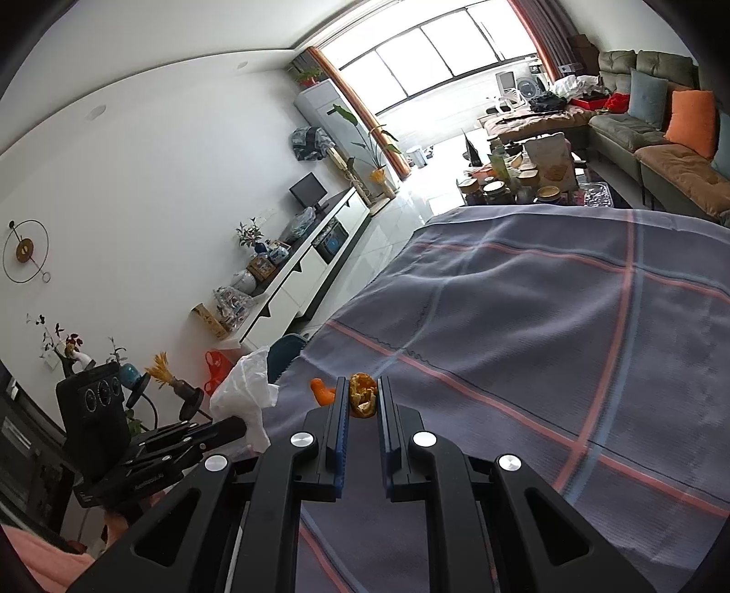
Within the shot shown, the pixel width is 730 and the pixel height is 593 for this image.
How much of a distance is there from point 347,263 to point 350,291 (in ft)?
1.53

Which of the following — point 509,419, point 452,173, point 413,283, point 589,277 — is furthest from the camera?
point 452,173

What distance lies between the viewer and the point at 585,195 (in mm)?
638

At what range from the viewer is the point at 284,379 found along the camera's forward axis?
300mm

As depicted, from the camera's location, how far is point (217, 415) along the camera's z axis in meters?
0.20

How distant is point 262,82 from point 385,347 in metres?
3.56

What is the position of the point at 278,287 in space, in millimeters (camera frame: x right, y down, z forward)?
(-543, -176, 1806)

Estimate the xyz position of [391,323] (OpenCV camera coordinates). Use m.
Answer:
(0.030, 0.009, 0.265)

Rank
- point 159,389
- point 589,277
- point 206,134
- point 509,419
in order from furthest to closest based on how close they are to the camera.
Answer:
point 206,134 > point 159,389 > point 589,277 > point 509,419

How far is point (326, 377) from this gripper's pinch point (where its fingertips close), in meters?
0.14

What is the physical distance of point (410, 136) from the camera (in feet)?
12.47

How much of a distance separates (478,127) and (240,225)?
373.2cm

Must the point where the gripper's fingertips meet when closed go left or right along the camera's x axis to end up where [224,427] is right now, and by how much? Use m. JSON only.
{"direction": "left", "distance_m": 0.106}

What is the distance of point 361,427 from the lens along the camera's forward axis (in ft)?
0.64

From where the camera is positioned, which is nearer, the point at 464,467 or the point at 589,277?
the point at 464,467

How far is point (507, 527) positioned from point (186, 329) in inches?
74.58

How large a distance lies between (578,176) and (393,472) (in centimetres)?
119.3

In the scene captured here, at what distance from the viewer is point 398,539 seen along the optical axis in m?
0.12

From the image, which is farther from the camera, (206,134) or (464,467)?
(206,134)

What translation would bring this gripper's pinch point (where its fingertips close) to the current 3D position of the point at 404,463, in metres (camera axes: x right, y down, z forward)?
(0.011, 0.006, -0.059)

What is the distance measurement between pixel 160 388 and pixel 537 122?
3.04 m

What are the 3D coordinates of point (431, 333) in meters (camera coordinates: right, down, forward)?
(0.058, 0.016, 0.225)

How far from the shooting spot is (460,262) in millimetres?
264

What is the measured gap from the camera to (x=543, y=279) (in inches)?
7.47

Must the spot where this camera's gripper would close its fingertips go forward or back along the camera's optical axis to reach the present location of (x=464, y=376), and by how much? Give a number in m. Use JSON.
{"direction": "forward", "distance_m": 0.051}

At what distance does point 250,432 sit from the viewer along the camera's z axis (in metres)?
0.19

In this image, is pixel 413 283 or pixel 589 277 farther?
pixel 413 283
